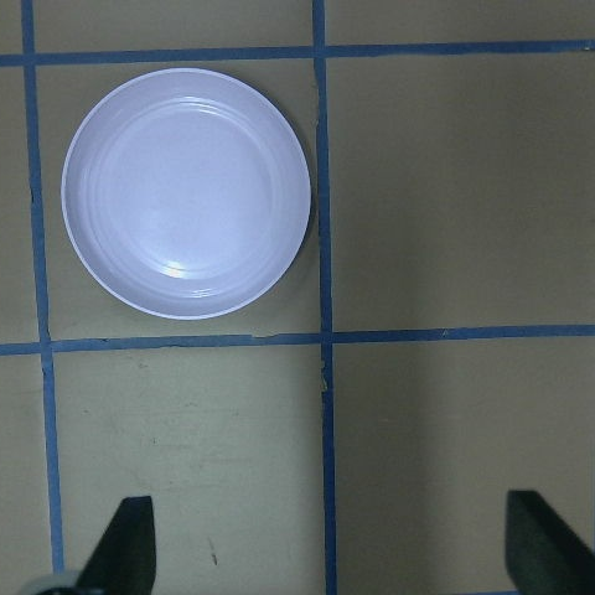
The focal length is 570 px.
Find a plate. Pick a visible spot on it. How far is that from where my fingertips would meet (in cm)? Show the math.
Where the fingertips would meet: at (326, 505), depth ≈ 16.0 cm
Plate: at (186, 174), depth ≈ 48.4 cm
Ahead = object depth - fingertip depth = 48.4 - 16.0 = 32.4 cm
Right of the fingertips ≈ -9.3 cm
Down from the fingertips ≈ -16.3 cm
Straight-line distance = sqrt(ahead^2 + right^2 + down^2) = sqrt(32.4^2 + (-9.3)^2 + (-16.3)^2) = 37.4 cm
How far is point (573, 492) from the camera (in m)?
0.512
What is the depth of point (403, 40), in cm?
48.1
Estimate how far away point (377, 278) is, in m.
0.496
